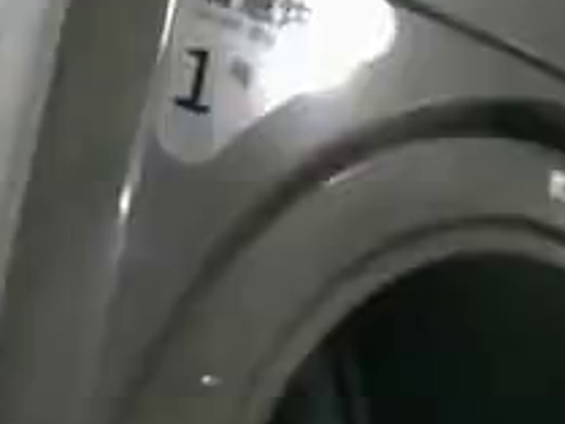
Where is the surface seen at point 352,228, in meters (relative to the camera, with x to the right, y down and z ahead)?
(0.038, 0.010, 0.501)

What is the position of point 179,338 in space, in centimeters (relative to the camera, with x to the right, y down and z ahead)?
(-5.1, 6.3, 43.3)

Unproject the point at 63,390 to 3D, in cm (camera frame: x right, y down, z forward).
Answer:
(-10.2, 8.3, 40.2)

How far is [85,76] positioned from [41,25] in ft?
0.229

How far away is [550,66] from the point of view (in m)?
0.577

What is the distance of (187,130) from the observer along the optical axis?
0.448 meters

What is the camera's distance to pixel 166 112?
44.5 cm

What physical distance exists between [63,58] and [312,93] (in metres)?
0.131

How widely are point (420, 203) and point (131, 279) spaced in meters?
0.188

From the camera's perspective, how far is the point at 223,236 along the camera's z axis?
0.450 meters

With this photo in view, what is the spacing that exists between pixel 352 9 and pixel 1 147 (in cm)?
21.2

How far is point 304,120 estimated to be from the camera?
1.577 feet

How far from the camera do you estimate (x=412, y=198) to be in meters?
0.525

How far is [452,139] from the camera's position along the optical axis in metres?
0.538

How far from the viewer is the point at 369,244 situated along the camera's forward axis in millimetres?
508

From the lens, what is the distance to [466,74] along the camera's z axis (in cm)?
53.9

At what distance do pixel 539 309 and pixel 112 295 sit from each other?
329 millimetres
